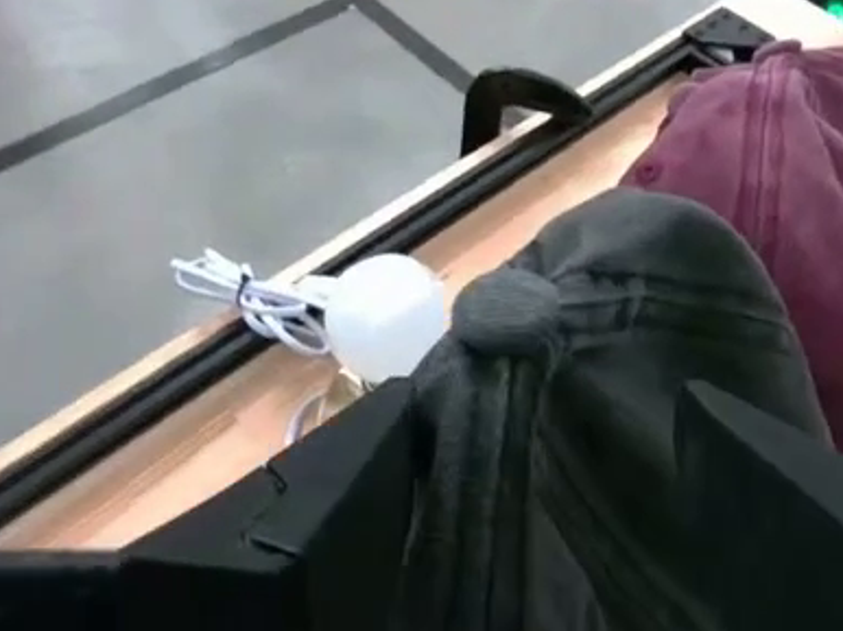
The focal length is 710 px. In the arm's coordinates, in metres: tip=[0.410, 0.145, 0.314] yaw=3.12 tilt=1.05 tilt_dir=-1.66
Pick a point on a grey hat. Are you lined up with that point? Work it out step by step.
Grey hat: pixel (632, 306)
Going straight down, the gripper lands at: (548, 424)
Error right in the image: about 0.018 m
Error up in the image: about 0.028 m
Image right, in the arm's axes = (cos(yaw), sin(yaw)) = (cos(3.12), sin(3.12)) = (-1.000, 0.022)
Image up, in the arm's axes = (-sin(yaw), cos(yaw)) = (-0.022, -1.000)
Move = error right * image right + error up * image up = 0.018 * (-1.000, 0.022) + 0.028 * (-0.022, -1.000) = (-0.019, -0.028) m
Goal = tip + move = (0.410, 0.145) + (-0.019, -0.028) = (0.391, 0.117) m
Distance to move = sqrt((-0.019)^2 + (-0.028)^2) = 0.034 m
Lined up (within 0.02 m)? 0.034 >= 0.02, so no
